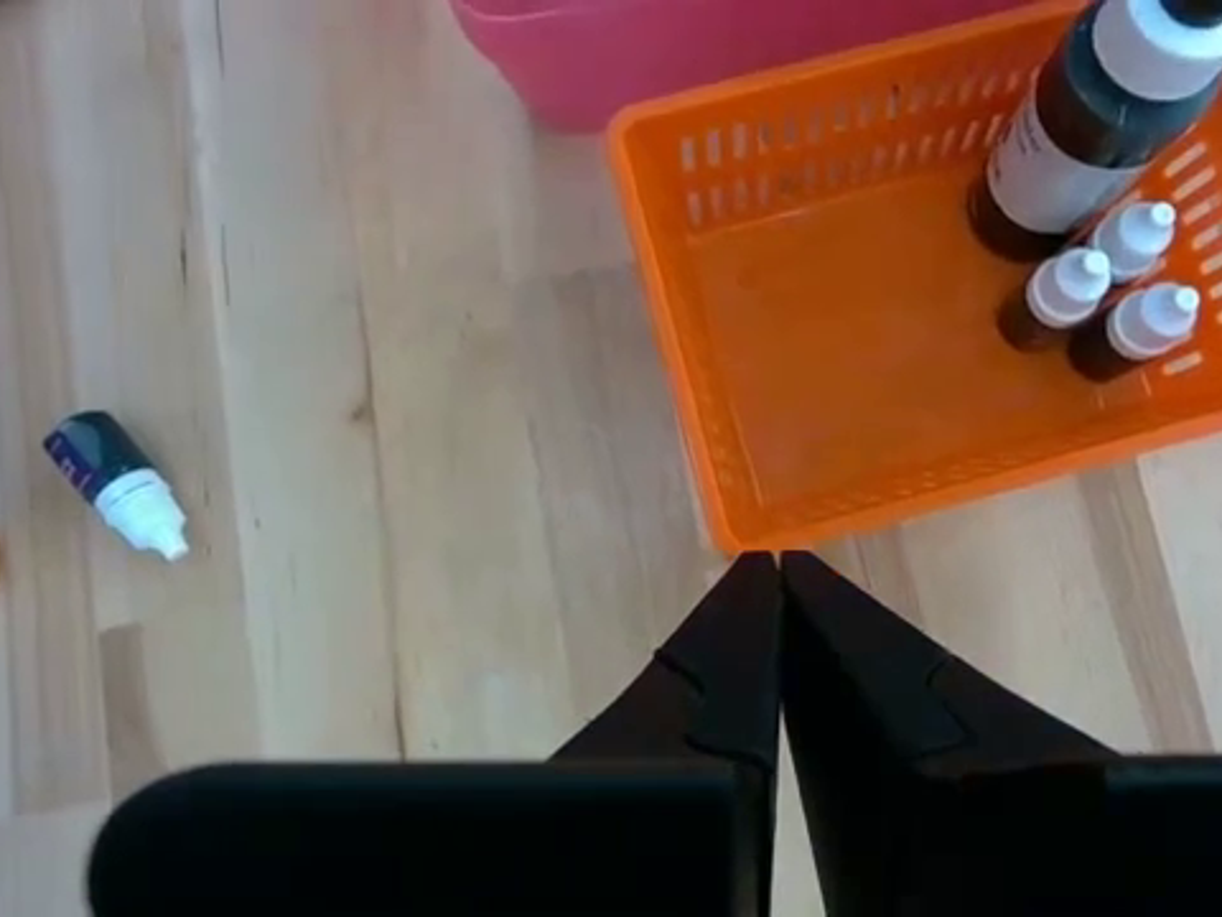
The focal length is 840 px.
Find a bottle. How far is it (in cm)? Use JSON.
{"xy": [1129, 87], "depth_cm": 17.0}
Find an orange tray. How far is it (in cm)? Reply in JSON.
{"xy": [866, 411], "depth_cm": 24.5}
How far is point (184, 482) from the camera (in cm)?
24.6
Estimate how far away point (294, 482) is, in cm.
24.6
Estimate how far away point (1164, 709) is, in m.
0.23
